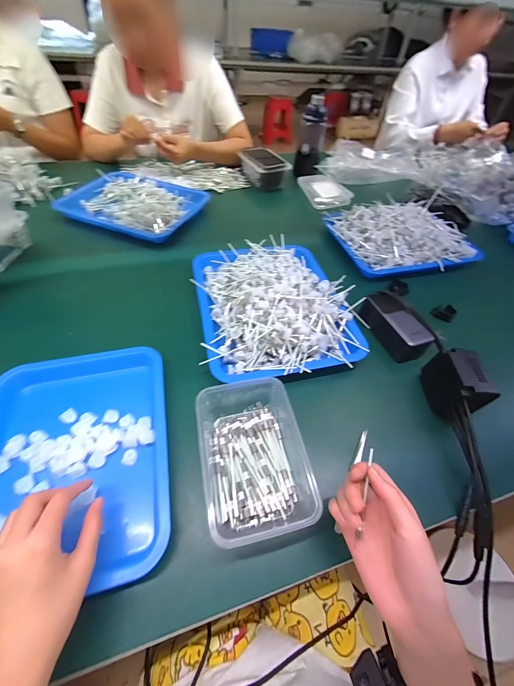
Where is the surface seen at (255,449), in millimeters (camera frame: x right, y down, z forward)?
(-3, 138, 352)

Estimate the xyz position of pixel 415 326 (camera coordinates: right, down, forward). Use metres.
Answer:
(0.270, -0.028, 0.459)

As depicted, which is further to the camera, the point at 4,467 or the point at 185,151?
the point at 185,151

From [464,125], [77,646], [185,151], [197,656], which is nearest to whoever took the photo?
[77,646]

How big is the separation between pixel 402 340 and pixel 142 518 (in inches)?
17.66

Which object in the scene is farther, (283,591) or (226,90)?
(226,90)

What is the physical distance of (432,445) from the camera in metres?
0.387

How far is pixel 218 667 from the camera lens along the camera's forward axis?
1.116 ft

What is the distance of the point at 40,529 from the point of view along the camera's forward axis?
22.9cm

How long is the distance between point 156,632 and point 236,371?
28.3 centimetres

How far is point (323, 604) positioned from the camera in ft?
1.231

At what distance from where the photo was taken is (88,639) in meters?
0.225

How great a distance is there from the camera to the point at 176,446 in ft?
1.204

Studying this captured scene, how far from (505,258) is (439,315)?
1.924 ft

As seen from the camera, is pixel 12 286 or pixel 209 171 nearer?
pixel 12 286

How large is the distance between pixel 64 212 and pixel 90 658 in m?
0.830

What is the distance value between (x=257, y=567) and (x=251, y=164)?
0.987 meters

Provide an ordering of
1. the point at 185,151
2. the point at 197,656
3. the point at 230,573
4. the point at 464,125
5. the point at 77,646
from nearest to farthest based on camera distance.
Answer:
the point at 77,646 < the point at 230,573 < the point at 197,656 < the point at 185,151 < the point at 464,125

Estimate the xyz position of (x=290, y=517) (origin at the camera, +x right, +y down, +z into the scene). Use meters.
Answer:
(0.039, 0.200, 0.309)

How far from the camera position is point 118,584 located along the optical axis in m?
0.249

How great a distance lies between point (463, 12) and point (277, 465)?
175.2 cm

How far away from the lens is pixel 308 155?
887mm

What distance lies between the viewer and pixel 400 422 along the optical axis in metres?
0.410
